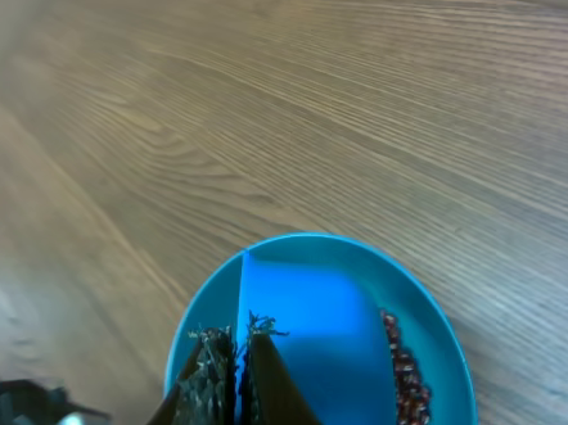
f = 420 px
- How far must the fingertips go to be at the bowl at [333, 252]? Measure in centimeters.
- 16.1 cm.
